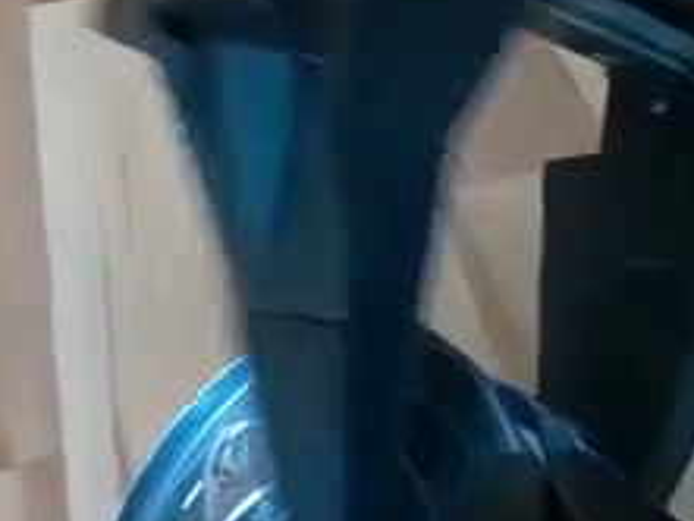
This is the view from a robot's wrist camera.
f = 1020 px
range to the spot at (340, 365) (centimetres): 11.2
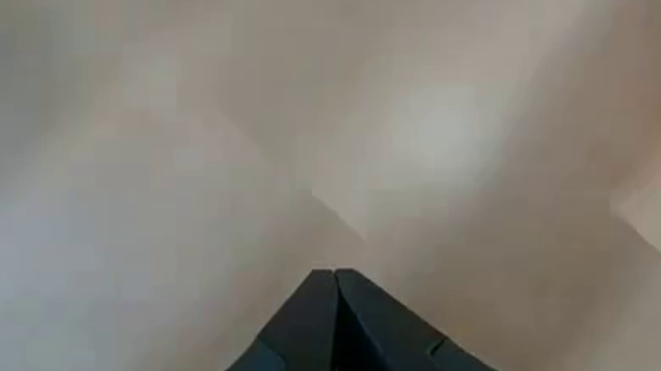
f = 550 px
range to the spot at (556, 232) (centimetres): 13.4
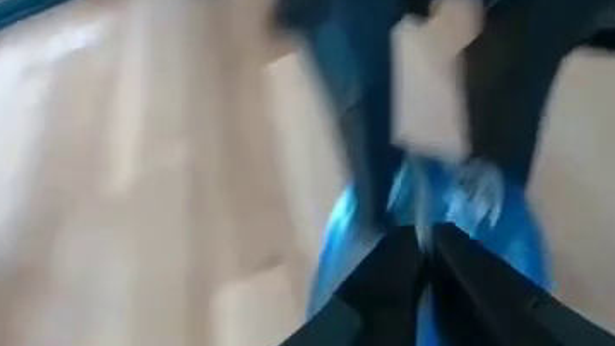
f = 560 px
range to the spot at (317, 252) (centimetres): 24.3
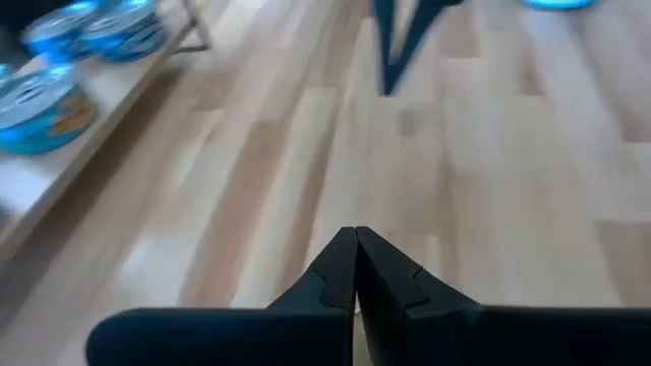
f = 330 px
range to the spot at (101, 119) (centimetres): 30.1
